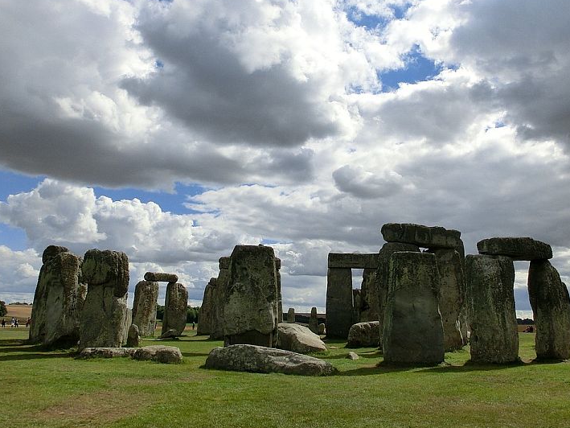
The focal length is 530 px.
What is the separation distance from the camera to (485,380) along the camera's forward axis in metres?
10.5

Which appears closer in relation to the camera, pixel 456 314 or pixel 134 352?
pixel 134 352

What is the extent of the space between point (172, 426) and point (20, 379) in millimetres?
4729

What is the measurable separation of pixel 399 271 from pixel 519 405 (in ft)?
20.5

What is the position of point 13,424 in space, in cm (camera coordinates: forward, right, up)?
(702, -352, -273)

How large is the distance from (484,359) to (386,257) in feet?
23.7

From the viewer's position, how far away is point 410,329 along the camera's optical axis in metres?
13.6

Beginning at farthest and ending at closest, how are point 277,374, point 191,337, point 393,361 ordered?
point 191,337 → point 393,361 → point 277,374

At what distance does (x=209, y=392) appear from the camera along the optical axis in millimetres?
9135

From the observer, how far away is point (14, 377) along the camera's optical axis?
10366 mm

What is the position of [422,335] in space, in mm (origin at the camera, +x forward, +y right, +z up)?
(13558, 3551, -3152)

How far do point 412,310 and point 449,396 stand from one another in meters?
4.89

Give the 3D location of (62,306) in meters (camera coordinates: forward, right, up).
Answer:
(18.20, -7.49, -3.12)

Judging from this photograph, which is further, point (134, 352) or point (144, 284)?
point (144, 284)

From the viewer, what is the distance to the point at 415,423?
7.02 metres

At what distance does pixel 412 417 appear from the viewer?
289 inches

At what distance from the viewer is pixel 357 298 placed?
28.7m

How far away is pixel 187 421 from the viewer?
7253 millimetres

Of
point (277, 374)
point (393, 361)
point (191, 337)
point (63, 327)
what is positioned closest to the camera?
point (277, 374)

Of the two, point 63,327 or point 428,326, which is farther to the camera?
point 63,327

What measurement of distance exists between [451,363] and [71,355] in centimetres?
1052

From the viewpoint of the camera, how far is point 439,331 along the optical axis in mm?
13657

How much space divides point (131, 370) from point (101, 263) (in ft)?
17.5
